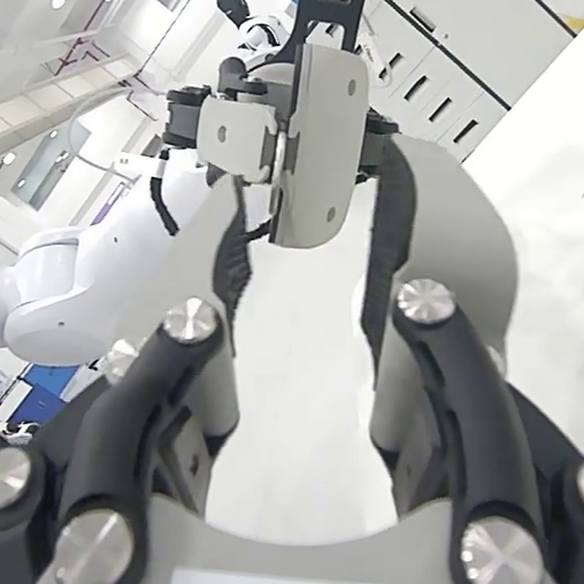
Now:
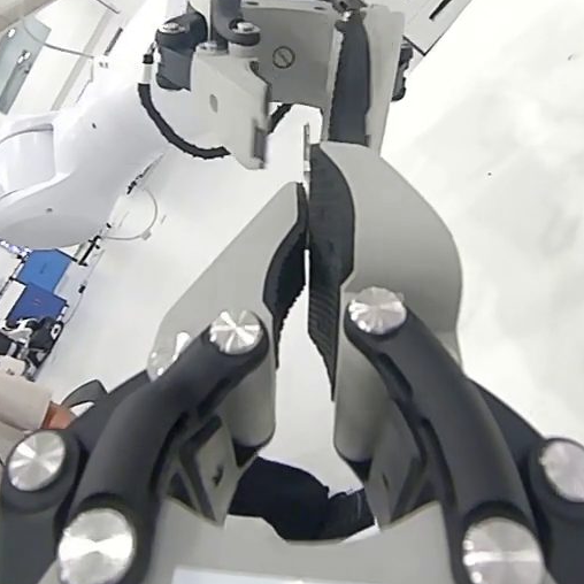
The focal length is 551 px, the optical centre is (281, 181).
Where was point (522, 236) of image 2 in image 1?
[537, 377]
